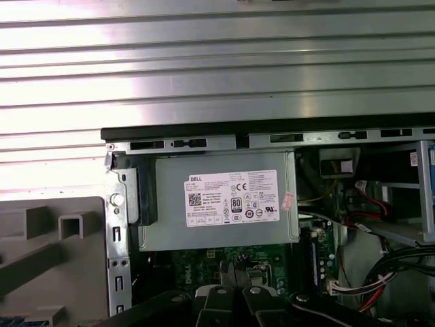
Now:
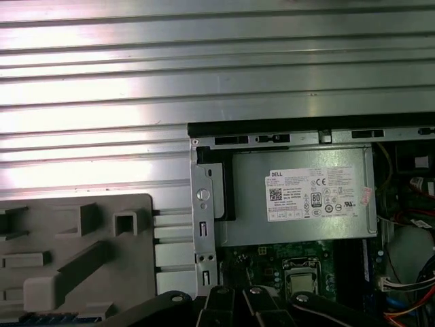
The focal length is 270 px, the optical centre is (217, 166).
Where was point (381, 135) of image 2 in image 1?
[301, 139]
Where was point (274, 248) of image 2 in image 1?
[224, 251]
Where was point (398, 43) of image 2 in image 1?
[354, 45]
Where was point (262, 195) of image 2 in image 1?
[181, 200]
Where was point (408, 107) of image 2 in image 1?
[363, 110]
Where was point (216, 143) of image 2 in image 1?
[132, 148]
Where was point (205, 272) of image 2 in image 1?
[118, 278]
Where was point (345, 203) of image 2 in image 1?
[266, 208]
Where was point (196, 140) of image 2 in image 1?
[111, 145]
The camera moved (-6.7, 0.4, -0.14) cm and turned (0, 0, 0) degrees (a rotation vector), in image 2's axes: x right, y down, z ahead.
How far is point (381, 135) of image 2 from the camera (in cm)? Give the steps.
Same point in image 1: (301, 139)
Lens distortion: small
Without the rotation = (301, 139) rotated by (0, 0, 0) degrees = (301, 139)
Parallax in x = 301 - 381 = -80 px
Pixels from centre = 301 - 217 = 84 px
Depth = (focal length * move right - pixels from centre * move ahead) / parallax = (270 * (-6.7) - 84 * (-0.14)) / (-80) = (-1809 - (-11.76)) / (-80) = -1797.24 / (-80) = 22.5 cm
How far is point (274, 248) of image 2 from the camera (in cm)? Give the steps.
Same point in image 1: (224, 251)
Lens distortion: small
Without the rotation = (224, 251) rotated by (0, 0, 0) degrees = (224, 251)
Parallax in x = 224 - 274 = -50 px
Pixels from centre = 224 - 217 = 7 px
Depth = (focal length * move right - pixels from centre * move ahead) / parallax = (270 * (-6.7) - 7 * (-0.14)) / (-50) = (-1809 - (-0.98)) / (-50) = -1808.02 / (-50) = 36.2 cm
